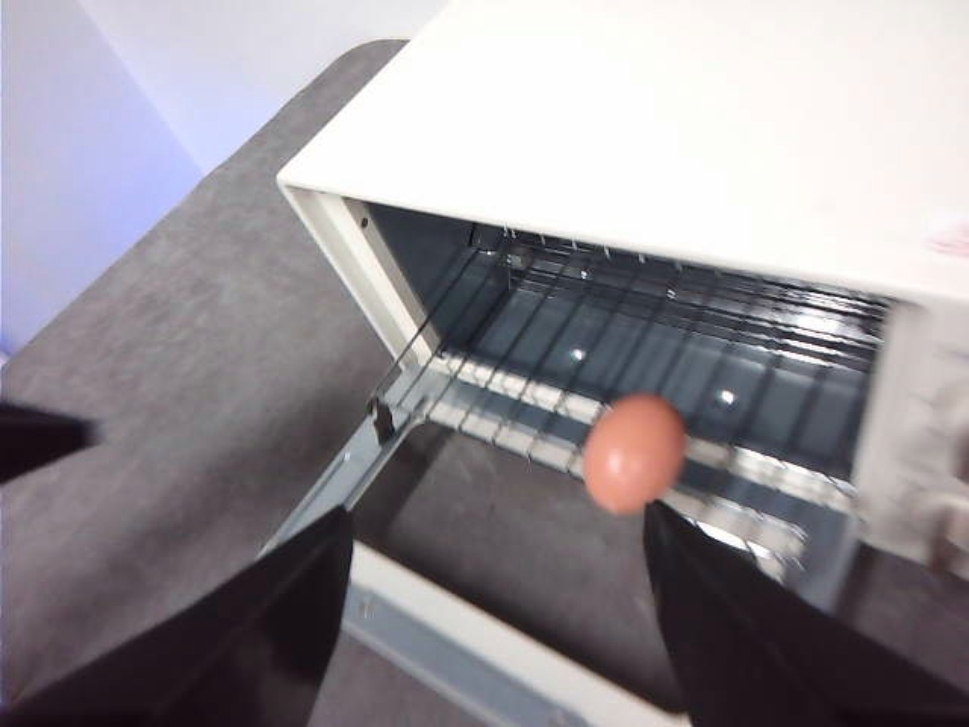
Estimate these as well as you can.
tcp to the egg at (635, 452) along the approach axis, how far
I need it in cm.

approximately 16.7 centimeters

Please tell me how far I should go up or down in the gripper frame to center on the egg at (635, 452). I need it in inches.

down 3.0 inches

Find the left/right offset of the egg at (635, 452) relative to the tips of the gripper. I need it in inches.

right 2.4 inches

